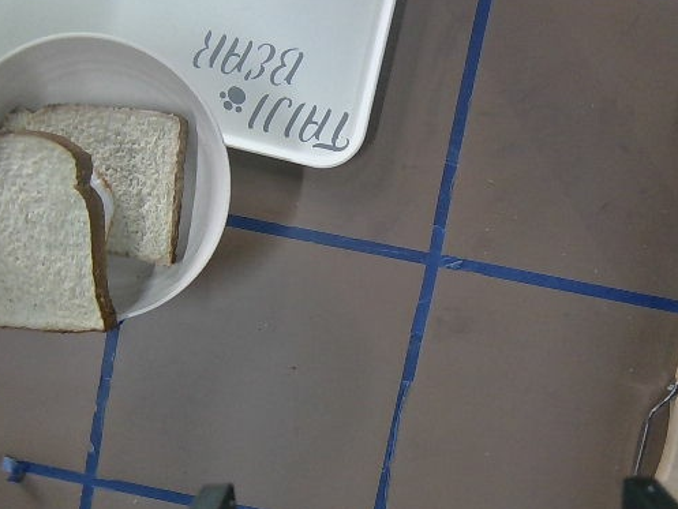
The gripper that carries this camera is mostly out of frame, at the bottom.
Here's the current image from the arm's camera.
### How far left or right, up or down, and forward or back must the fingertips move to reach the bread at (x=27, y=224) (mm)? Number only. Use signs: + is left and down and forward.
[237, -62, 251]

